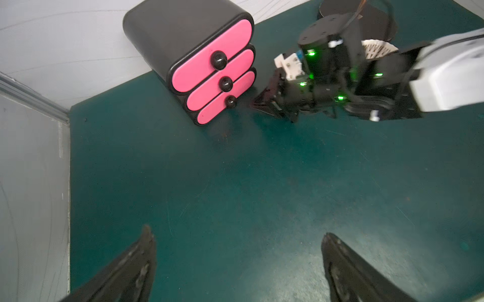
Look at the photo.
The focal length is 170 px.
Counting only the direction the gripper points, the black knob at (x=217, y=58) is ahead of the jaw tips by 0.254 metres.
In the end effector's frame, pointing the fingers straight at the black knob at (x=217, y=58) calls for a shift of 0.037 metres left and 0.084 metres up.
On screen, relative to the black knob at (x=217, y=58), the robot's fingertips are lower.
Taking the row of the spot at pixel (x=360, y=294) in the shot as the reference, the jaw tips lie above it.
